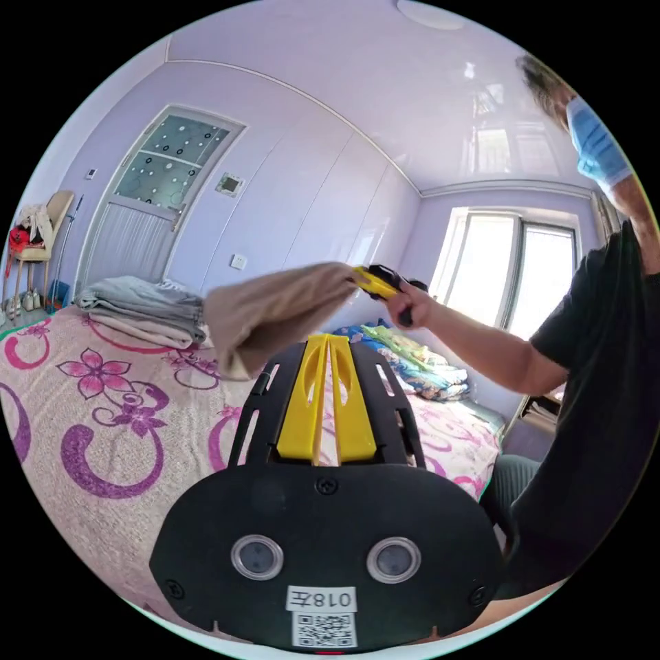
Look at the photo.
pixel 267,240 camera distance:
2.17 meters
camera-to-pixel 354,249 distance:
2.84 meters
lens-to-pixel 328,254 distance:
2.65 meters
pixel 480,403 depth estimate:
1.87 meters
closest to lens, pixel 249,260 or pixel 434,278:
Pixel 249,260
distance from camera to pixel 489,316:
2.15 meters
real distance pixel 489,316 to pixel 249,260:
3.26 meters
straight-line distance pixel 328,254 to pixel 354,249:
0.47 meters
